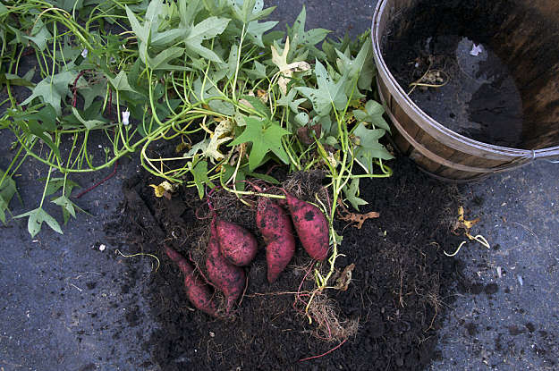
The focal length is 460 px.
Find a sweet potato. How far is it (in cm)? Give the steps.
Position in the image: (224, 271)
Edge pixels: (212, 220), (234, 302)
Apparent size = √((234 − 212)² + (302 − 220)²) = 85 px
Actual size ≈ 15.0 cm
Depth = focal length × actual size / apparent size = 460 × 15.0 / 85 = 81.2 cm
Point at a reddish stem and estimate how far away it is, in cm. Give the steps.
Position in the image: (324, 354)
Edge pixels: (299, 361), (346, 341)
Apparent size = √((346 − 299)² + (361 − 341)²) = 51 px
Actual size ≈ 9.1 cm
Depth = focal length × actual size / apparent size = 460 × 9.1 / 51 = 82.1 cm
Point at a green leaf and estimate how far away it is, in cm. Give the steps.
Position in the image: (262, 140)
Edge pixels: (244, 130), (288, 156)
Apparent size = √((288 − 244)² + (156 − 130)²) = 51 px
Actual size ≈ 7.8 cm
Depth = focal length × actual size / apparent size = 460 × 7.8 / 51 = 70.4 cm
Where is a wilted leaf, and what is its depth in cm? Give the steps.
Position in the image: (286, 66)
Edge pixels: (285, 40), (286, 93)
Apparent size = √((286 − 285)² + (93 − 40)²) = 53 px
Actual size ≈ 9.3 cm
Depth = focal length × actual size / apparent size = 460 × 9.3 / 53 = 80.7 cm
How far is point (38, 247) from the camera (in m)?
0.932
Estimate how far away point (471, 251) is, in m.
0.912
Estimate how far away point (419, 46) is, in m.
0.956
